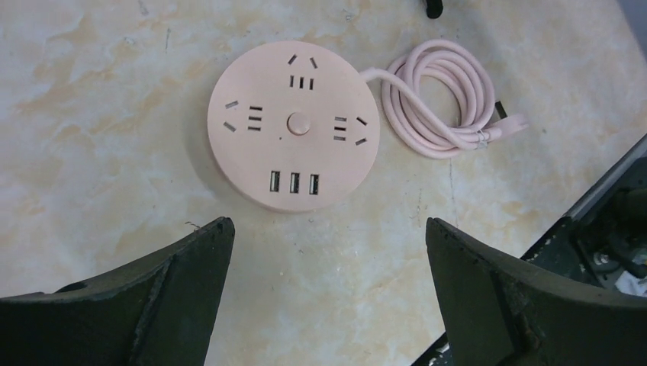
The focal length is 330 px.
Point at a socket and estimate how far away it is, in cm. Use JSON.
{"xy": [293, 117], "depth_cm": 20.1}
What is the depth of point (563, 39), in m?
0.401
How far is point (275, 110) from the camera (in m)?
0.200
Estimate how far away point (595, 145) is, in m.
0.389
